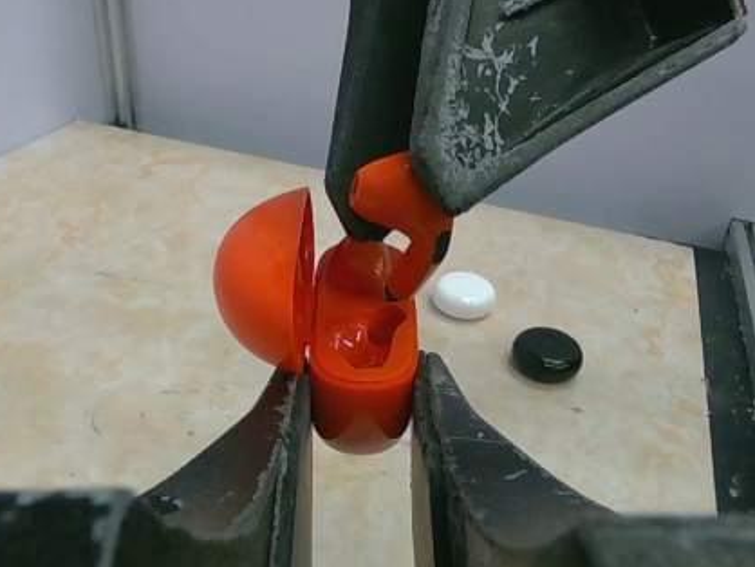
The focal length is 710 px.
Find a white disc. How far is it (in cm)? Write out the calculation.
Position in the image: (465, 297)
Edges: (434, 295), (495, 295)
Size in the image = 495 - 434 = 61 px
Actual size ~ 4.7 cm
Depth = focal length * actual size / size in the image = 710 * 4.7 / 61 = 54.7 cm
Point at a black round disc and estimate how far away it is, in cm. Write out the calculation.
Position in the image: (548, 356)
Edges: (513, 355), (582, 355)
Size in the image = 582 - 513 = 69 px
Actual size ~ 4.7 cm
Depth = focal length * actual size / size in the image = 710 * 4.7 / 69 = 48.4 cm
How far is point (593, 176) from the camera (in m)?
0.75
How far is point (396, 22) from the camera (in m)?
0.13
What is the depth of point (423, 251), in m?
0.11
